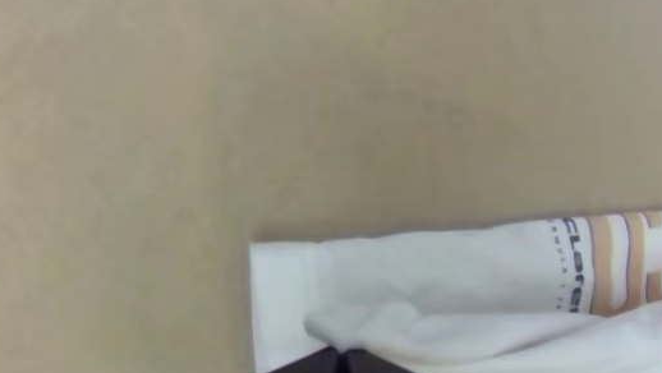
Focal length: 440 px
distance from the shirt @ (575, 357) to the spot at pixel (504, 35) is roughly 18.8cm
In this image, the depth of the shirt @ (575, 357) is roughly 19.4cm.
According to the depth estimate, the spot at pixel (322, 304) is 20.0cm from the camera.
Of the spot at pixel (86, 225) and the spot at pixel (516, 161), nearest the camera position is the spot at pixel (86, 225).
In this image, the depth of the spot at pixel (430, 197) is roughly 22.3cm.
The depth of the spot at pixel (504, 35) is 24.1cm.
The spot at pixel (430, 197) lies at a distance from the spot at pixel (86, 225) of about 17.7cm.
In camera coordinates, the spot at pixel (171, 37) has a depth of 21.4cm.
